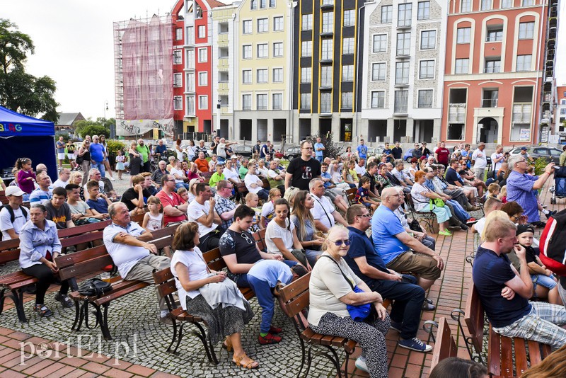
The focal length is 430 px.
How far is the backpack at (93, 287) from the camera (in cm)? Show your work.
Opposite edges: (77, 290), (111, 285)
True size: about 38.2 cm
Size in the image = sqrt((111 - 77)^2 + (290 - 285)^2) = 34 px
Depth = focal length * true size / size in the image = 430 * 38.2 / 34 = 483.1 cm
